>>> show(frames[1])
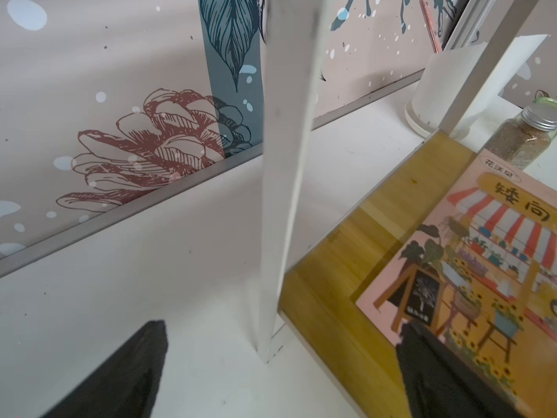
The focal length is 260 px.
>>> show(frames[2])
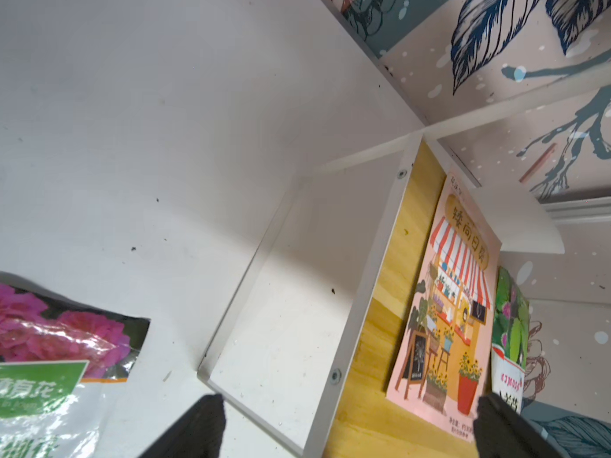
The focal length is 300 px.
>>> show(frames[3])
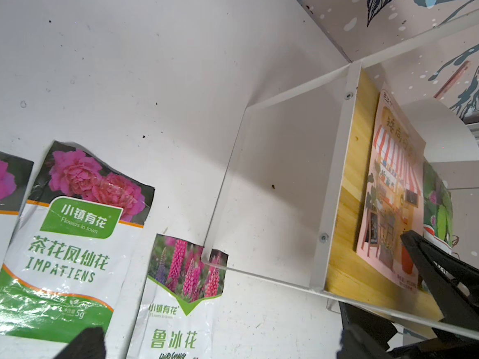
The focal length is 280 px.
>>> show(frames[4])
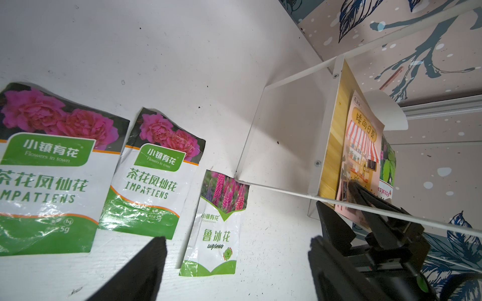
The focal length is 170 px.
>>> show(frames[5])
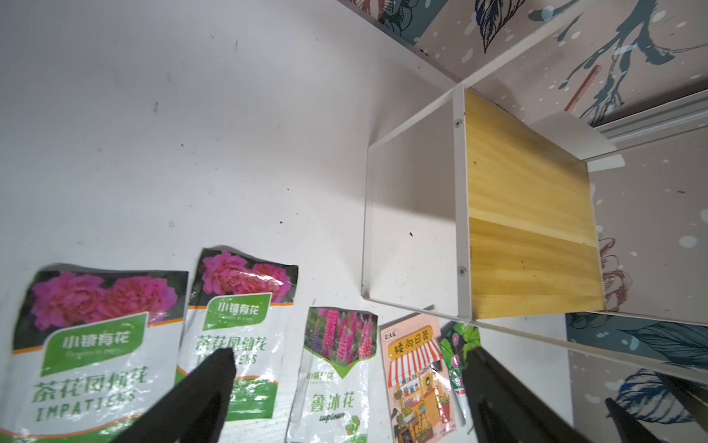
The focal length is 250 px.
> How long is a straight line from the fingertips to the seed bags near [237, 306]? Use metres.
roughly 0.198 meters
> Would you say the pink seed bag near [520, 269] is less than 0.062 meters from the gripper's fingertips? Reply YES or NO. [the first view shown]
NO.
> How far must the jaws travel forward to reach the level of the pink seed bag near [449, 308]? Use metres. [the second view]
0.111 meters.
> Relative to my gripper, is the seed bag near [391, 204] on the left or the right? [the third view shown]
Right, I think.
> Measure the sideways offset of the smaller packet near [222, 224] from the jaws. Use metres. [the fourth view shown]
0.028 meters to the left.
